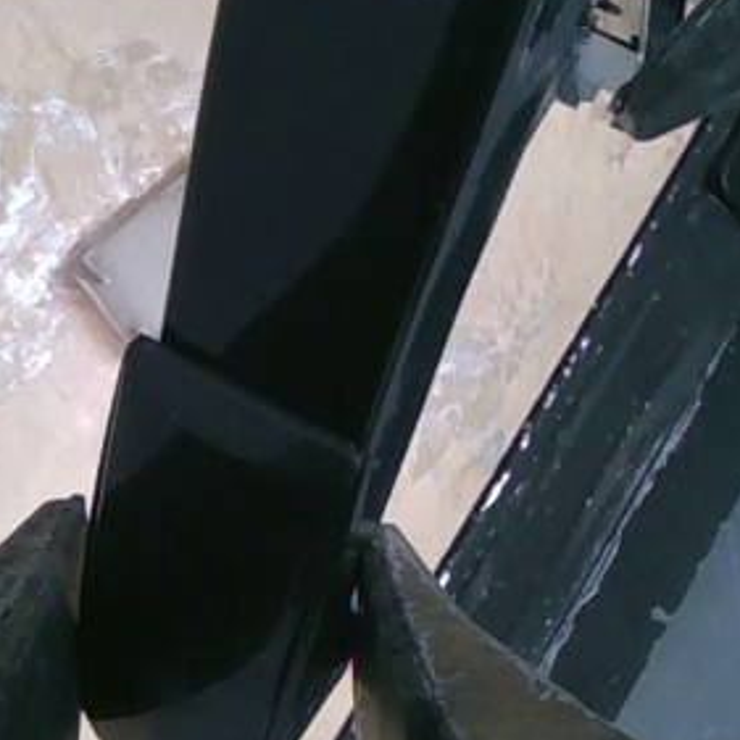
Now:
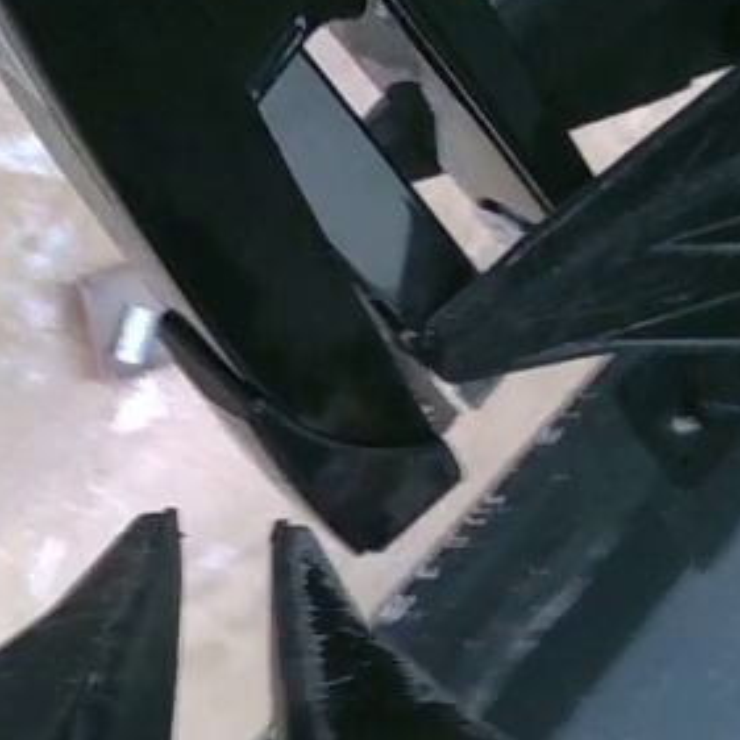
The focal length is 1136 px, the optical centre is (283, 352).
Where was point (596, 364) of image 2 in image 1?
[673, 162]
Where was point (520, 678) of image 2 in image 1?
[645, 523]
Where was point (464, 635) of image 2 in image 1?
[580, 493]
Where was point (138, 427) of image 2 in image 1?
hidden
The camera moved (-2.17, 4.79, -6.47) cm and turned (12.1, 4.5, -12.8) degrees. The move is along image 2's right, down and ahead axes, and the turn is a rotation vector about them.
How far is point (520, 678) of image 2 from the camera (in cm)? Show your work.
Same point in image 1: (645, 523)
Lens distortion: small
Corrected for the turn = (645, 523) rotated by (-12.1, -4.5, 12.8) degrees = (493, 843)
Shift in y = 843 − 678 = 165 px
Pixels from centre = 843 − 352 = 491 px
Depth = (focal length × move down − pixels from centre × move ahead) / shift = (1136 × 4.79 − 491 × (-6.47)) / 165 = (5441.44 − (-3176.77)) / 165 = 8618.21 / 165 = 52.2 cm
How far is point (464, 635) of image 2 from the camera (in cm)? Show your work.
Same point in image 1: (580, 493)
Lens distortion: small
Corrected for the turn = (580, 493) rotated by (-12.1, -4.5, 12.8) degrees = (433, 797)
Shift in y = 797 − 635 = 162 px
Pixels from centre = 797 − 352 = 445 px
Depth = (focal length × move down − pixels from centre × move ahead) / shift = (1136 × 4.79 − 445 × (-6.47)) / 162 = (5441.44 − (-2879.15)) / 162 = 8320.59 / 162 = 51.4 cm
